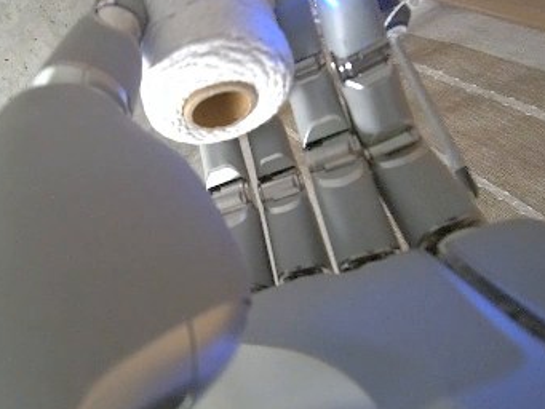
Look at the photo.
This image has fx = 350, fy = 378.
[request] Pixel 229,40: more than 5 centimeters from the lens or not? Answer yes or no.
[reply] yes
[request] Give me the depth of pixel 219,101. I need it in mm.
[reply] 120 millimeters
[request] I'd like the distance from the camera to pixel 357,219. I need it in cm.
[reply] 11.1 centimeters
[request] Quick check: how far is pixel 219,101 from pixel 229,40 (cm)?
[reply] 2.5 centimeters
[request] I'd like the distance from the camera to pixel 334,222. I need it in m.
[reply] 0.113 meters
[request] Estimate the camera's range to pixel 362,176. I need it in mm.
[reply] 114 millimeters
